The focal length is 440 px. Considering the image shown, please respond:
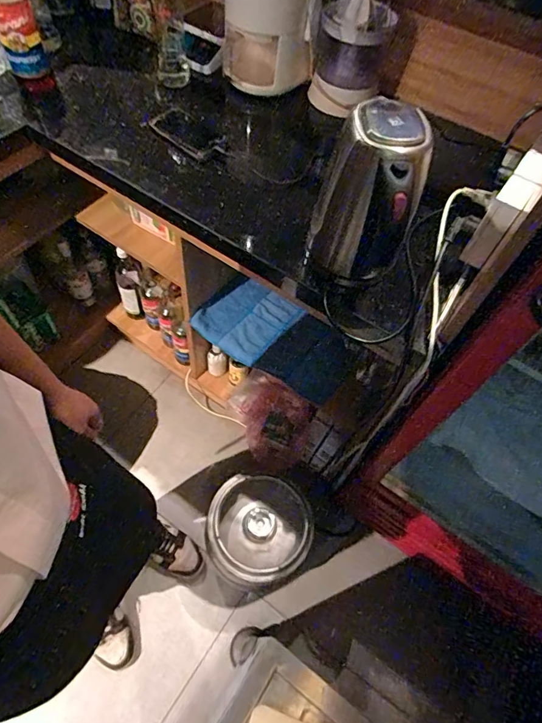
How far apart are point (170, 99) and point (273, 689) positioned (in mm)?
1112

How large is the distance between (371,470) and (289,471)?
0.995 feet

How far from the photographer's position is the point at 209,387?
135.7cm

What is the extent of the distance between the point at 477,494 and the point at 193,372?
80.3 centimetres

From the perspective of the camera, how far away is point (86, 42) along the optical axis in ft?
3.42

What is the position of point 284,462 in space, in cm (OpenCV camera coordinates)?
(3.8, 28.2, 124.3)

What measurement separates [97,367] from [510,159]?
48.85 inches

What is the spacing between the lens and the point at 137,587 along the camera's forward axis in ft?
3.70

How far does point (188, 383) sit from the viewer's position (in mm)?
1420

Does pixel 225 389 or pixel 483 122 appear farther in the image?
pixel 225 389

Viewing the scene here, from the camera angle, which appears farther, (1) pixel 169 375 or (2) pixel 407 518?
(1) pixel 169 375

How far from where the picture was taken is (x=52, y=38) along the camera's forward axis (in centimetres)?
90.7

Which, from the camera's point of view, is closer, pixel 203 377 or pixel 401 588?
pixel 401 588

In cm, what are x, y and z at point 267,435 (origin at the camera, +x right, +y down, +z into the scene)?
(-1.0, 20.4, 123.0)

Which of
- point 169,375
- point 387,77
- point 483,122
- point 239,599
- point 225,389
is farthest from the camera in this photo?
point 169,375

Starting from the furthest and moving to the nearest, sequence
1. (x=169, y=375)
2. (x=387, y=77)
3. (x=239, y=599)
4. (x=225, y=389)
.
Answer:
(x=169, y=375)
(x=225, y=389)
(x=239, y=599)
(x=387, y=77)

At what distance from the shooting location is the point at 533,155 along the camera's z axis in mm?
670

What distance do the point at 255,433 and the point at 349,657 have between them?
61.1 centimetres

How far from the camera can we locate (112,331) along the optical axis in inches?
57.54

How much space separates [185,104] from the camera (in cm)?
96.5

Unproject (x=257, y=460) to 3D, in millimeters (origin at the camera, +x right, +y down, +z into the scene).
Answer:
(-41, 289, 1302)

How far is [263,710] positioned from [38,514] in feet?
1.53

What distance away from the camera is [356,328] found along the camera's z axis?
715 millimetres
